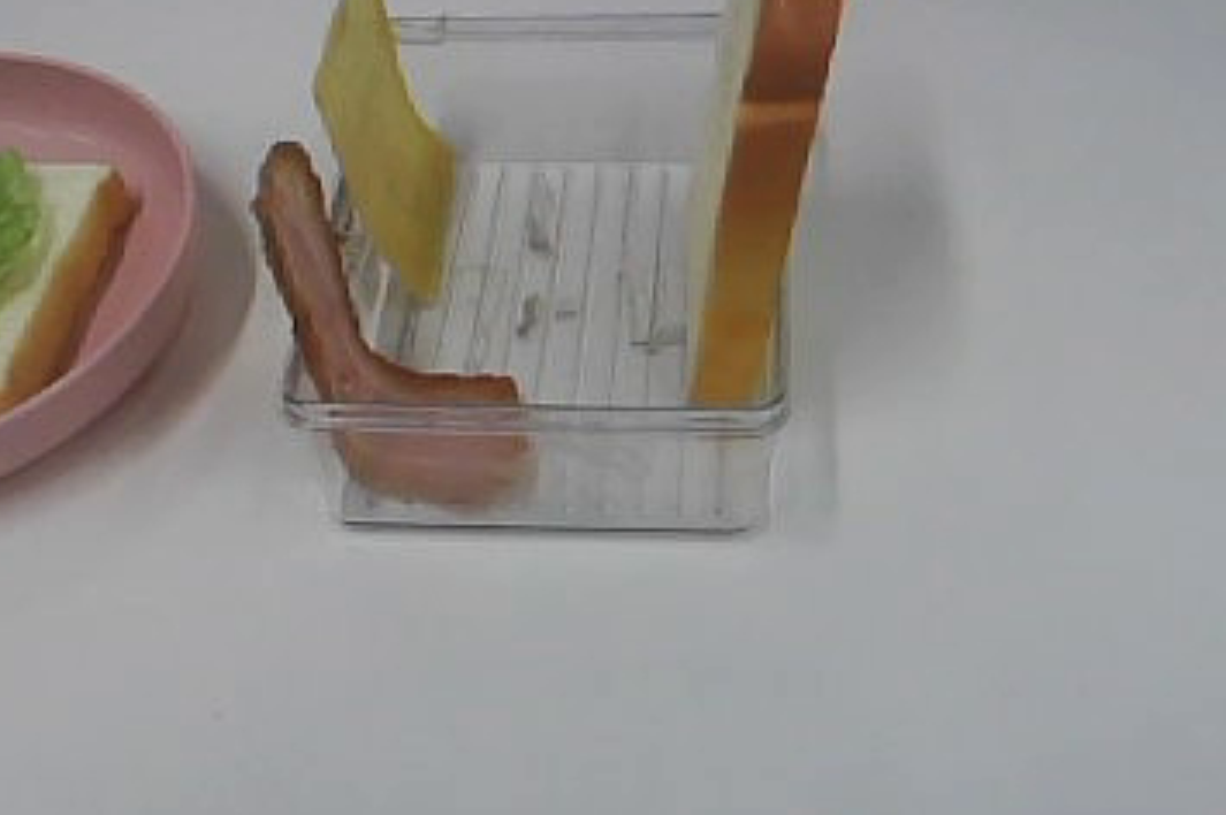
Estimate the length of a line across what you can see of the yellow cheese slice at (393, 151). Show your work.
Actual size ≈ 8.9 cm
Opposite edges: (338, 10), (443, 280)
Apparent size = √((443 - 338)² + (280 - 10)²) = 290 px
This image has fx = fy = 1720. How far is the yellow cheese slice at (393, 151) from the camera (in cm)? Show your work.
Distance from the camera = focal length × actual size / apparent size = 1720 × 8.9 / 290 = 52.8 cm
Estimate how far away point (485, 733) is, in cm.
43.3
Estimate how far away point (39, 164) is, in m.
0.566
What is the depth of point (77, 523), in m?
0.491
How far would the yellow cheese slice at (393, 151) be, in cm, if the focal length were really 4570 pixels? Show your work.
Distance from the camera = focal length × actual size / apparent size = 4570 × 8.9 / 290 = 140.3 cm
